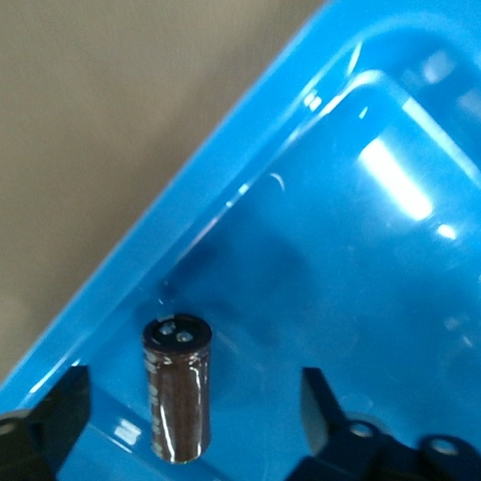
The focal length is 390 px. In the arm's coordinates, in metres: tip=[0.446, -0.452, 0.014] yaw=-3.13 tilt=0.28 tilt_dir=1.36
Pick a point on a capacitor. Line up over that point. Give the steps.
Capacitor: at (177, 387)
Spot straight below the gripper: (195, 391)
Gap right in the image ≈ -0.006 m
Gap up in the image ≈ 0.006 m
Image right, in the arm's axes = (cos(yaw), sin(yaw)) = (cos(-3.13), sin(-3.13)) = (-1.000, -0.012)
Image up, in the arm's axes = (-sin(yaw), cos(yaw)) = (0.012, -1.000)
Move = gap right · image right + gap up · image up = -0.006 · (-1.000, -0.012) + 0.006 · (0.012, -1.000) = (0.006, -0.006) m
Goal = tip + move = (0.446, -0.452) + (0.006, -0.006) = (0.452, -0.458) m
Distance to move = √(0.006² + (-0.006)²) = 0.008 m
Lined up before moving (within 0.02 m)? 0.008 < 0.02, so yes
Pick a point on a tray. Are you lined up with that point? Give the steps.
Tray: at (97, 302)
Spot straight below the gripper: (195, 391)
Gap right in the image ≈ -0.032 m
Gap up in the image ≈ 0.047 m
Image right, in the arm's axes = (cos(yaw), sin(yaw)) = (cos(-3.13), sin(-3.13)) = (-1.000, -0.012)
Image up, in the arm's axes = (-sin(yaw), cos(yaw)) = (0.012, -1.000)
Move = gap right · image right + gap up · image up = -0.032 · (-1.000, -0.012) + 0.047 · (0.012, -1.000) = (0.033, -0.047) m
Goal = tip + move = (0.446, -0.452) + (0.033, -0.047) = (0.479, -0.499) m
Distance to move = √(0.033² + (-0.047)²) = 0.057 m
Lined up (within 0.02 m)? 0.057 ≥ 0.02, so no
